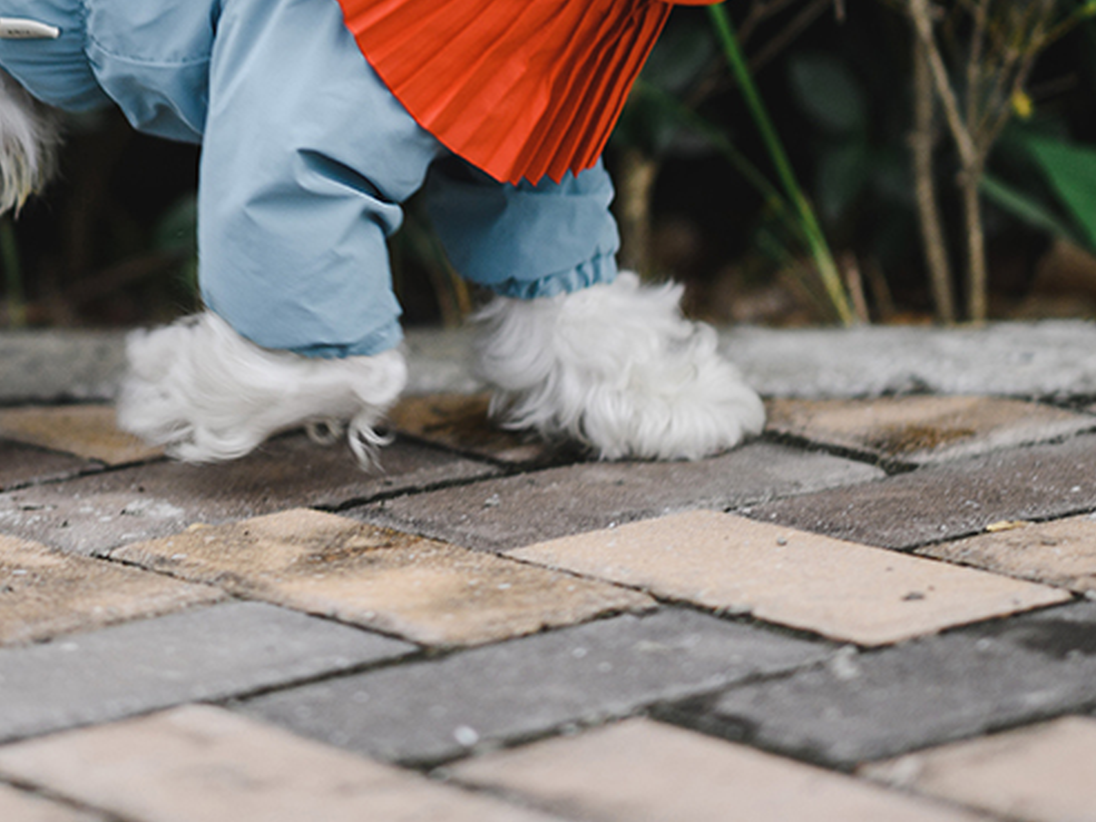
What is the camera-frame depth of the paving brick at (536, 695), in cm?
125.2
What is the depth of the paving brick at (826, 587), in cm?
133.2
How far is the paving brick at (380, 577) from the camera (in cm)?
134.5
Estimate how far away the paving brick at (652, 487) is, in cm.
144.3
